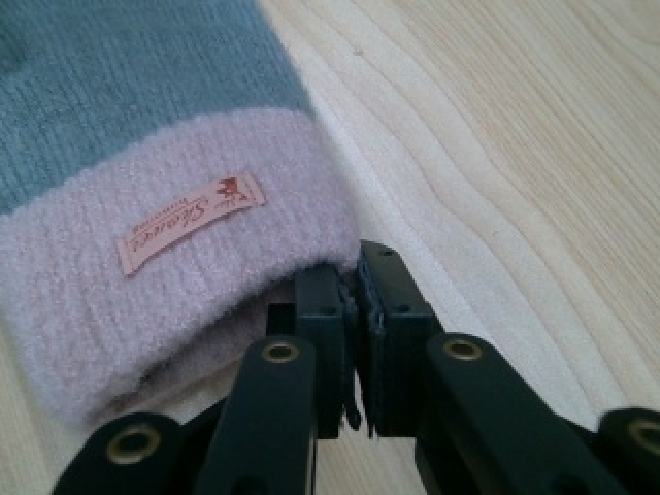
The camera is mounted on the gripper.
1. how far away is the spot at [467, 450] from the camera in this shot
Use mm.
56 millimeters
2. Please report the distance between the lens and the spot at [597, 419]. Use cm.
15.1 centimeters
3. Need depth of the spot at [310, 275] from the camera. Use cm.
9.2 centimeters
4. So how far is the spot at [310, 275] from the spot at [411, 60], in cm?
13.2 centimeters
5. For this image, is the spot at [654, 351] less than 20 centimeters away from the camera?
yes
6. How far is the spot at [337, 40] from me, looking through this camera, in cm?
18.6 centimeters
